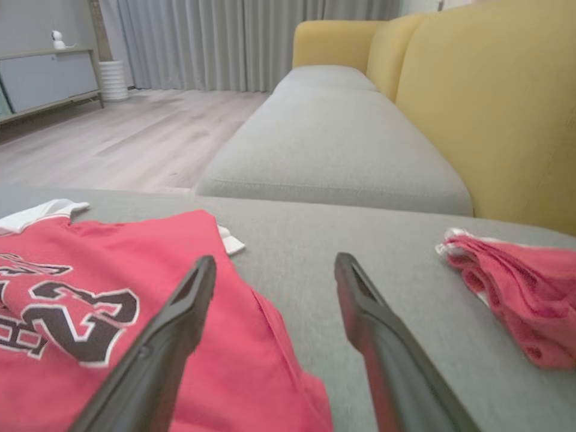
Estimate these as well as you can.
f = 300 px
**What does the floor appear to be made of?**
It looks like wood or wood-effect planks.

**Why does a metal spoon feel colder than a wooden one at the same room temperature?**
Metal conducts heat away from your hand faster than wood does.

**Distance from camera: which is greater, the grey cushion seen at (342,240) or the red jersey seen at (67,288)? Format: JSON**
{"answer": "grey cushion"}

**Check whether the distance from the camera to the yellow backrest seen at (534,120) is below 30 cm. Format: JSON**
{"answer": false}

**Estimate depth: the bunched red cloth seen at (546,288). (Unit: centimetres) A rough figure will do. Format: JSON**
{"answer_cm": 20}

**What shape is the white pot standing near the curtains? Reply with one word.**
Cylindrical

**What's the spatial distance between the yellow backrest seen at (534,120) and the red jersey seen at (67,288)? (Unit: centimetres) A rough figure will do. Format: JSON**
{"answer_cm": 66}

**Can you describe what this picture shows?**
Two dark gripper fingers reach over a grey and yellow sofa with red clothing lying on it, in a room with a wooden floor and grey curtains.

